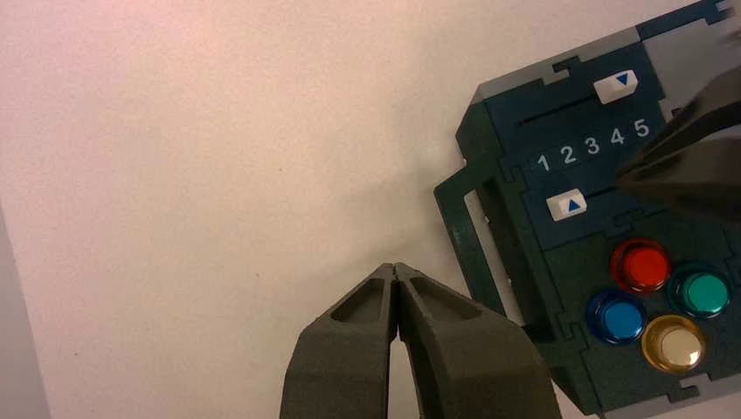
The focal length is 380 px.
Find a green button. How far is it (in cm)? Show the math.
Position in the image: (703, 288)
Opposite edges: (705, 273), (705, 312)
Span in pixels = 312 - 273 = 39 px
True span ≈ 2.2 cm
Distance from the camera = focal length × true span / span in pixels = 380 × 2.2 / 39 = 21.4 cm
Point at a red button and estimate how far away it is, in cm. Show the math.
Position in the image: (639, 264)
Opposite edges: (640, 238), (640, 291)
Span in pixels = 291 - 238 = 53 px
True span ≈ 3.1 cm
Distance from the camera = focal length × true span / span in pixels = 380 × 3.1 / 53 = 22.2 cm
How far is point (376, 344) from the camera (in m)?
0.079
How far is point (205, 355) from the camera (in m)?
0.333
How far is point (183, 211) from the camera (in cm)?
34.0
